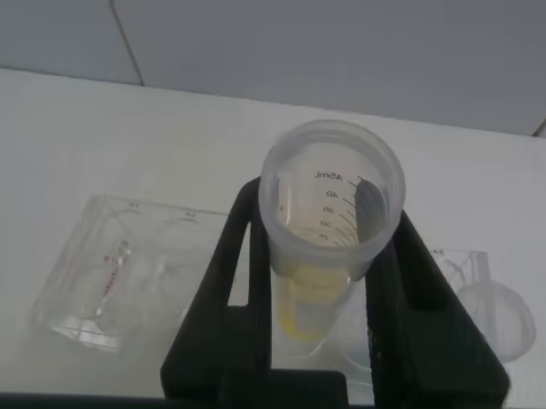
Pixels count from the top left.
### Give me the range from the camera to the surface at (58, 64).
[A] 0.387 meters [B] 1.660 meters [C] 0.801 meters
A

### What's the distance from my viewpoint to the surface at (72, 342)?
[A] 0.250 meters [B] 0.157 meters [C] 0.098 meters [D] 0.398 meters
A

### how far is it the surface at (72, 342) to the surface at (334, 361)
[A] 0.177 meters [B] 0.092 meters
A

### Which object lies further away from the lens, the surface at (537, 172) or the surface at (94, 390)?
[A] the surface at (94, 390) [B] the surface at (537, 172)
B

### Depth ordering question: the surface at (348, 26) in front of the surface at (334, 361) relative to the camera?
[A] Yes [B] No
B

